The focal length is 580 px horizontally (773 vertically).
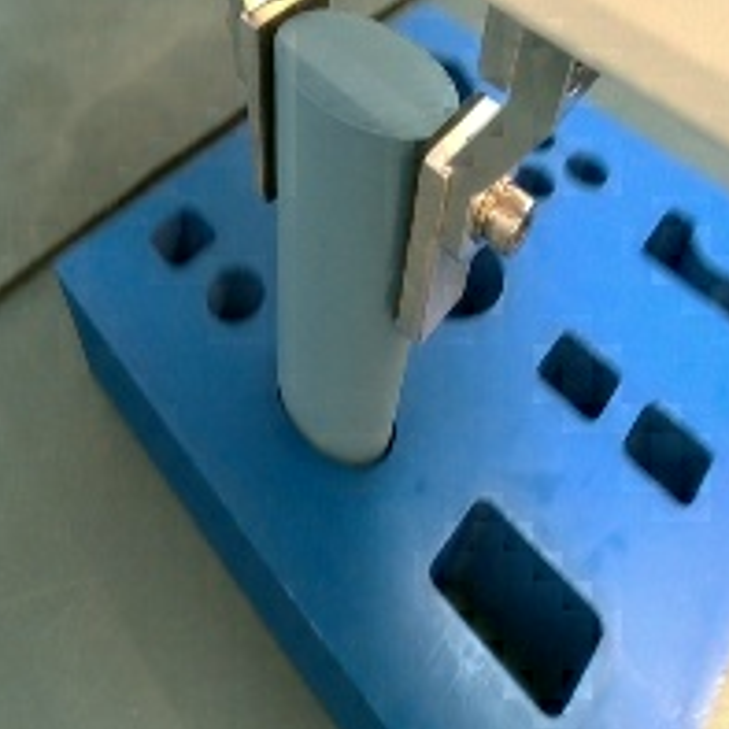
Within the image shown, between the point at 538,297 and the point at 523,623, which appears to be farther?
the point at 538,297

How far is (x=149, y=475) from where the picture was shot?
9.22 inches

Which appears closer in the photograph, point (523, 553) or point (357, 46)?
point (357, 46)

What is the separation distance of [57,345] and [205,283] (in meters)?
0.094

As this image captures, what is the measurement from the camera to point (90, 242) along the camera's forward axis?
0.742 ft

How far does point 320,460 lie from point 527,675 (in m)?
0.095

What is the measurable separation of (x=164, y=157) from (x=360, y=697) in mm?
256

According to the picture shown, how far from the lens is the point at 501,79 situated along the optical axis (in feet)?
0.381

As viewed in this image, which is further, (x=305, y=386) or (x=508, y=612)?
(x=508, y=612)

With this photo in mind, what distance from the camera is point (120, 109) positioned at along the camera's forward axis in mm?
306

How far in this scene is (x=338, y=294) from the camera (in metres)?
0.140

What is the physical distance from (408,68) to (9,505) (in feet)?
0.665

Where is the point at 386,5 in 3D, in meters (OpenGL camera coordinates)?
(0.016, 0.203, -0.434)

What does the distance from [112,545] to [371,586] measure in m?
0.111

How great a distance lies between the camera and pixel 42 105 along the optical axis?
280 millimetres

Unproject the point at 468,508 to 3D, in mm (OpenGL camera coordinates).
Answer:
(32, -34, -184)

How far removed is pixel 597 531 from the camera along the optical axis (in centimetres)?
18.4

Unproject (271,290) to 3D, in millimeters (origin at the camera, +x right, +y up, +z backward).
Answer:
(-36, 21, -221)

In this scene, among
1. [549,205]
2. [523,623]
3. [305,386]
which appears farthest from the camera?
[549,205]

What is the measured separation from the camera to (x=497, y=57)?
114 mm

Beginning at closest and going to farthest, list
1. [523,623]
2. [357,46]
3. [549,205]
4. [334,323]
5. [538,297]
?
1. [357,46]
2. [334,323]
3. [523,623]
4. [538,297]
5. [549,205]

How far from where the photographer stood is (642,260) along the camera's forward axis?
243mm

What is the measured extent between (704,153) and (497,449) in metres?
0.265
